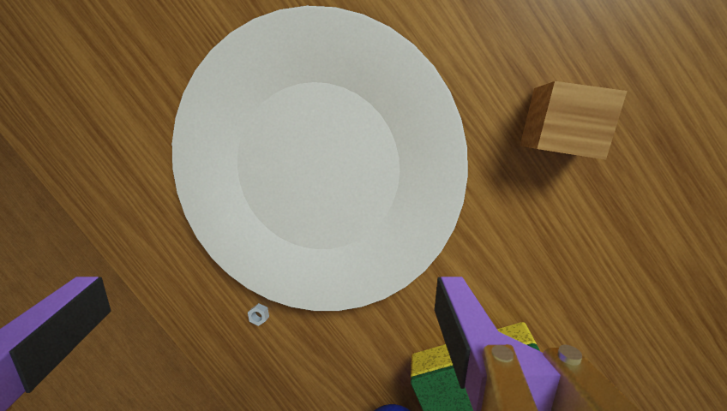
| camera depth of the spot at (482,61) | 0.267 m |
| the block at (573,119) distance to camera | 0.228 m |
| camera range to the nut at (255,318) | 0.338 m |
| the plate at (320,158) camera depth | 0.297 m |
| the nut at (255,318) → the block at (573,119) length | 0.302 m |
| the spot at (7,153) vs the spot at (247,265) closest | the spot at (247,265) |
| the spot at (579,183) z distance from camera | 0.275 m |
